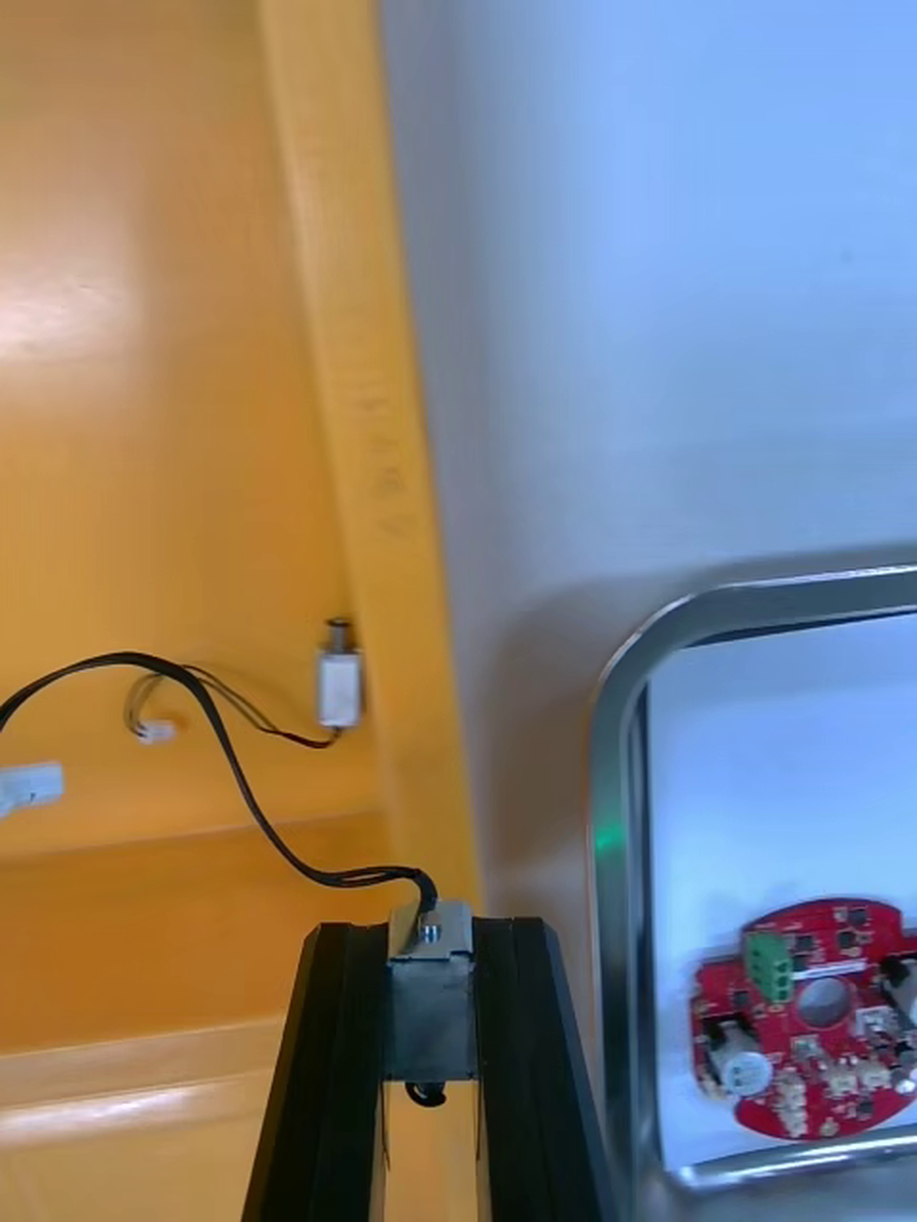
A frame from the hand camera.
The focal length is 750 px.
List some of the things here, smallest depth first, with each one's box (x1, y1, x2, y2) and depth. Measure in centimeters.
yellow plastic bin: [0, 0, 478, 1222]; 18.7 cm
red circuit board: [692, 897, 917, 1140]; 25.2 cm
silver metal tray: [588, 567, 917, 1222]; 27.6 cm

